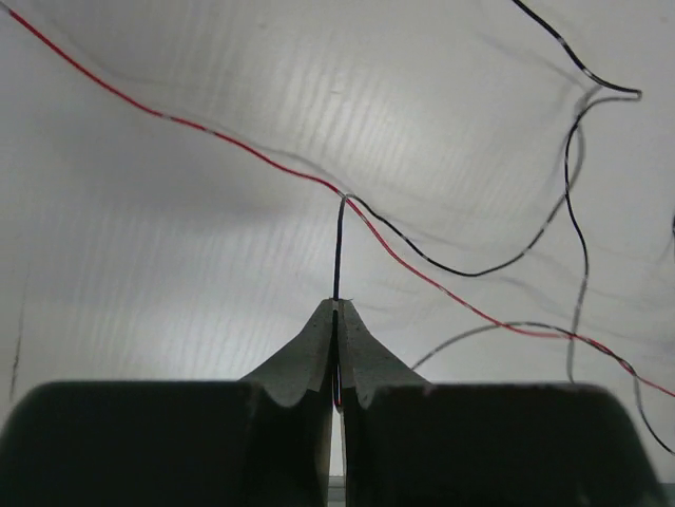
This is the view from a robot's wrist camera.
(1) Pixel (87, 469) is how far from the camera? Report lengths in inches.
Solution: 1.2 inches.
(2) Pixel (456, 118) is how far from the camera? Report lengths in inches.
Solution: 6.8 inches.
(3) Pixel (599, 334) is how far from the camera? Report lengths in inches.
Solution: 10.6 inches.
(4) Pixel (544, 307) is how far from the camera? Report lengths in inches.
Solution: 9.6 inches.
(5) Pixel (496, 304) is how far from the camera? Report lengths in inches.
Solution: 9.2 inches.
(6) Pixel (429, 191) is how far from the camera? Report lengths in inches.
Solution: 7.4 inches.
